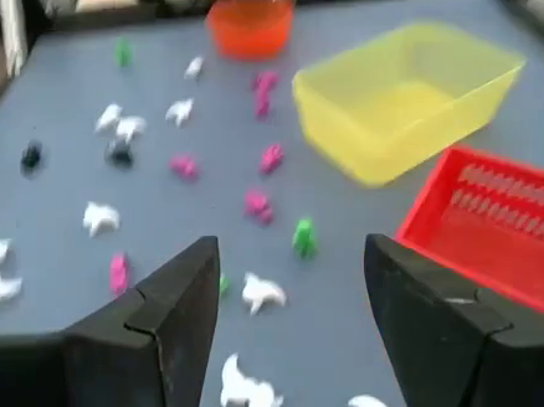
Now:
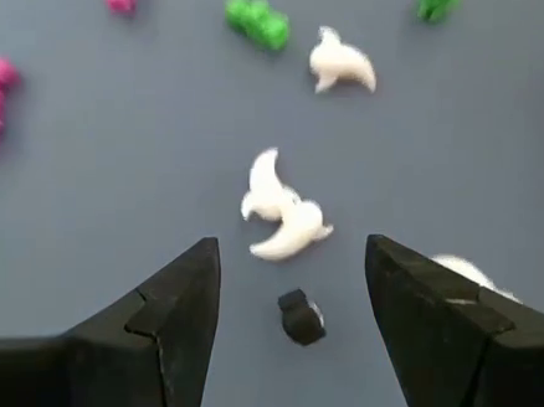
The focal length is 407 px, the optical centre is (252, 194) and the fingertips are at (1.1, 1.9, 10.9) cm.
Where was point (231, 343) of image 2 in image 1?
out of view
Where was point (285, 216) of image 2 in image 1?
[249, 400]
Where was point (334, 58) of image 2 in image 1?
[257, 292]
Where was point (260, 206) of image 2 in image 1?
[232, 397]
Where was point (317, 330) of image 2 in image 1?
out of view
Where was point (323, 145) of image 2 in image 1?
[264, 345]
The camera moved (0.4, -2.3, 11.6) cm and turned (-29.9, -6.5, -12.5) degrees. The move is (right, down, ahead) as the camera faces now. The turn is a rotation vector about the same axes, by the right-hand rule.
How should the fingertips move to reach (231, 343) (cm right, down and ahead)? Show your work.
Match in image 1: out of view, so can't triangulate
Depth by eye ≈ 16.2 cm
Right of the camera = (x − centre x) × depth / focal length = (231 − 252) × 16.2 / 407 = -0.8 cm
Down from the camera = (y − centre y) × depth / focal length = (343 − 194) × 16.2 / 407 = 5.9 cm
From the fingertips = (right, down, depth) − fingertips = (-0.8, 5.9, 16.2) − (1.1, 1.9, 10.9) = (-1.9, 4.0, 5.3) cm
Between the fingers? no
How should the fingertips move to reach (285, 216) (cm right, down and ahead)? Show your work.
Match in image 1: (249, 400)
Lens distortion: small
Corrected for the turn = (249, 400) rotated by (29.9, 6.5, 12.5) degrees = (276, 174)
Disparity in y = 174 − 216 = -42 px
Pixels from centre = 174 − 194 = -20 px
Depth = (focal length × move down − pixels from centre × move ahead) / disparity = (407 × (-2.3) − (-20) × 11.6) / (-42) = (-936.1 − (-232)) / (-42) = -704.1 / (-42) = 16.8 cm
Right of the camera = (x − centre x) × depth / focal length = (285 − 252) × 16.8 / 407 = 1.4 cm
Down from the camera = (y − centre y) × depth / focal length = (216 − 194) × 16.8 / 407 = 0.9 cm
From the fingertips = (right, down, depth) − fingertips = (1.4, 0.9, 16.8) − (1.1, 1.9, 10.9) = (0.3, -1.0, 5.9) cm
Between the fingers? no
